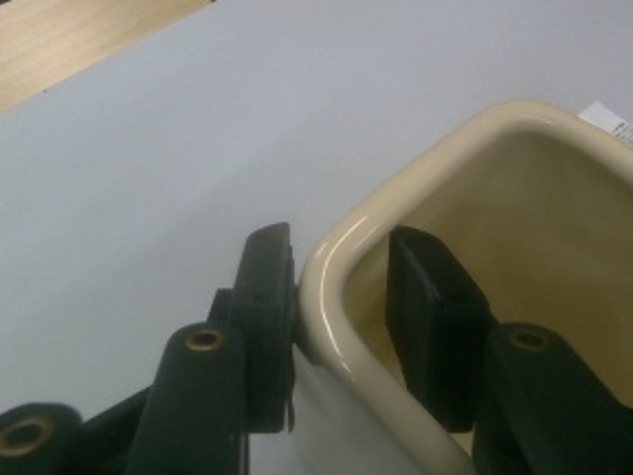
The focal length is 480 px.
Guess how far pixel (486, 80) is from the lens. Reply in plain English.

That's 269 mm.

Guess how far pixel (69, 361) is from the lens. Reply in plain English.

That's 168 mm.

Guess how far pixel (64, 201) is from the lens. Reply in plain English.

That's 198 mm.

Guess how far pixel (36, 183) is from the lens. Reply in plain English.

That's 201 mm.

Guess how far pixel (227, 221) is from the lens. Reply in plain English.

That's 204 mm.

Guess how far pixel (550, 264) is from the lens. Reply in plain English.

That's 121 mm.

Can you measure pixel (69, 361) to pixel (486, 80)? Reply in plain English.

Approximately 249 mm.

